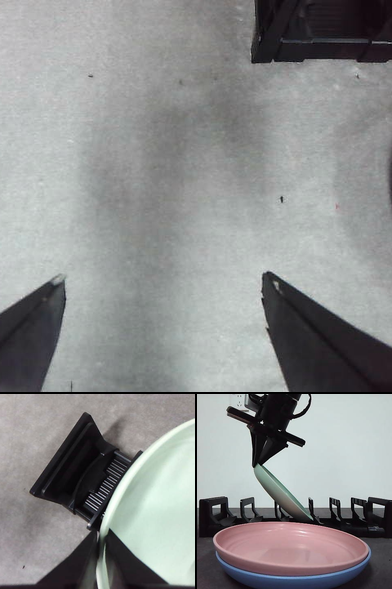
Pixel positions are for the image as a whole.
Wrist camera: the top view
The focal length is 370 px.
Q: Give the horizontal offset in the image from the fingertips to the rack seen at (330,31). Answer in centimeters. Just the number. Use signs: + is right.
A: +13.6
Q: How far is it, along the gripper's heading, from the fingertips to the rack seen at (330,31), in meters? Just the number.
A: 0.233
